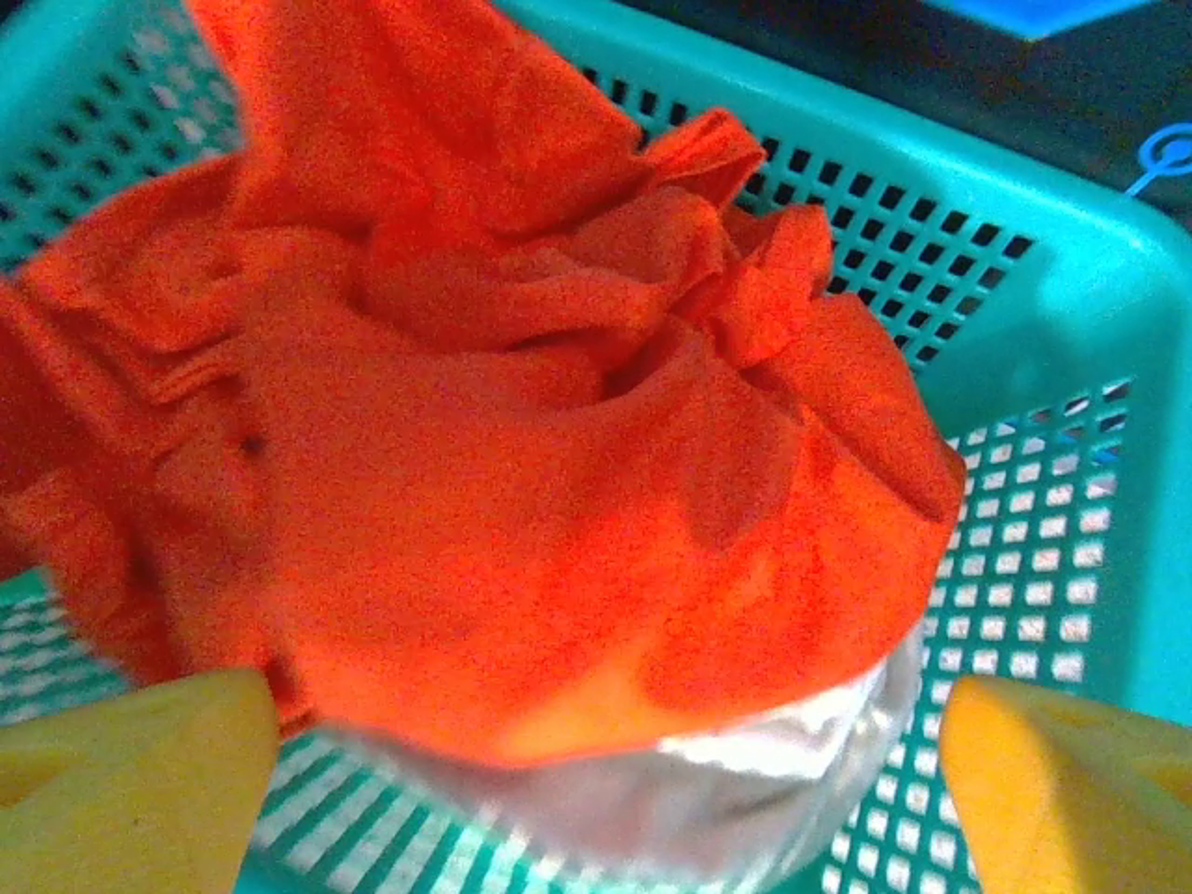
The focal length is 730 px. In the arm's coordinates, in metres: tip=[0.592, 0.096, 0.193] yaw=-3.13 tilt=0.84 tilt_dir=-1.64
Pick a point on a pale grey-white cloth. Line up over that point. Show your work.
Pale grey-white cloth: pixel (745, 783)
Going straight down, the gripper lands at: (578, 717)
Gap right in the image ≈ 0.054 m
Gap up in the image ≈ -0.018 m
Image right, in the arm's axes = (cos(yaw), sin(yaw)) = (cos(-3.13), sin(-3.13)) = (-1.000, -0.012)
Image up, in the arm's axes = (-sin(yaw), cos(yaw)) = (0.012, -1.000)
Move = gap right * image right + gap up * image up = 0.054 * (-1.000, -0.012) + (-0.018) * (0.012, -1.000) = (-0.054, 0.017) m
Target = tip + move = (0.592, 0.096) + (-0.054, 0.017) = (0.538, 0.113) m
Length of the move = sqrt((-0.054)^2 + 0.017^2) = 0.057 m
Lined up before moving (within 0.02 m)? 0.057 >= 0.02, so no
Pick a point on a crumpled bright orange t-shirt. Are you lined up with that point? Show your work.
Crumpled bright orange t-shirt: pixel (559, 410)
Going straight down, the gripper lands at: (578, 717)
Gap right in the image ≈ -0.005 m
Gap up in the image ≈ 0.062 m
Image right, in the arm's axes = (cos(yaw), sin(yaw)) = (cos(-3.13), sin(-3.13)) = (-1.000, -0.012)
Image up, in the arm's axes = (-sin(yaw), cos(yaw)) = (0.012, -1.000)
Move = gap right * image right + gap up * image up = -0.005 * (-1.000, -0.012) + 0.062 * (0.012, -1.000) = (0.006, -0.062) m
Target = tip + move = (0.592, 0.096) + (0.006, -0.062) = (0.598, 0.034) m
Length of the move = sqrt(0.006^2 + (-0.062)^2) = 0.062 m
Lined up (within 0.02 m)? 0.062 >= 0.02, so no
